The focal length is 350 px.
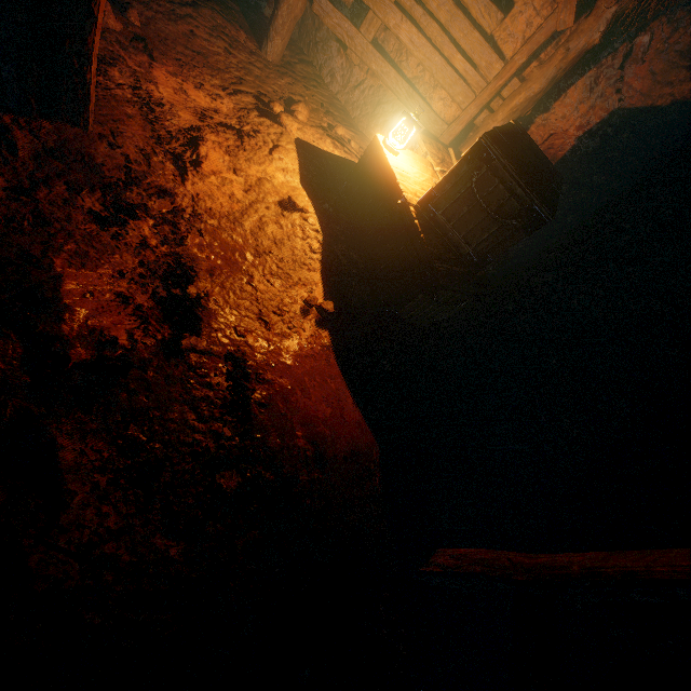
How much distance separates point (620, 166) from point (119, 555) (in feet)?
22.8

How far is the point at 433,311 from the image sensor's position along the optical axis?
4.05 meters

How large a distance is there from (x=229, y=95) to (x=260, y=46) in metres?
1.77

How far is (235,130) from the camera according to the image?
161 inches

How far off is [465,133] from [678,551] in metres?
6.38

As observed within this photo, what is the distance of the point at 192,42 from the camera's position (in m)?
4.46

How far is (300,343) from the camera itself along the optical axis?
3312mm

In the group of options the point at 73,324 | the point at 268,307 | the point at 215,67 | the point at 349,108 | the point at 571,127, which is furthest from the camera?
the point at 349,108

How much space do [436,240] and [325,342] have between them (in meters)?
1.58

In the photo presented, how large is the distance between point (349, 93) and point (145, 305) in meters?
5.67

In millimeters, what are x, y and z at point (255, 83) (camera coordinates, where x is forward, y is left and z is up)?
(4934, 1287, 3739)

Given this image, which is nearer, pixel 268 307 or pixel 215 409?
pixel 215 409

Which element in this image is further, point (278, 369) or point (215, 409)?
point (278, 369)

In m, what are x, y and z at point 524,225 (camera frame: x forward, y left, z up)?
(3.23, -1.67, 1.13)

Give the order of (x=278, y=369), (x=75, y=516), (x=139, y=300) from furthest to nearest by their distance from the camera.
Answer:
(x=278, y=369), (x=139, y=300), (x=75, y=516)

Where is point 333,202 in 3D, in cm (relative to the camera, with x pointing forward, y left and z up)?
(416, 15, 172)

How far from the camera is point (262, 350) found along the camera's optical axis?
299 cm

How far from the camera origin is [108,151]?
2889 mm

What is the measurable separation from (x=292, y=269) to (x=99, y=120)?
204cm

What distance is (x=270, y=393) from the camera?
2.77 meters

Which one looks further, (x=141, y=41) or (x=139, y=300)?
(x=141, y=41)

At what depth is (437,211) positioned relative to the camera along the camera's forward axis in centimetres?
354

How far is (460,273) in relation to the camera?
3572mm
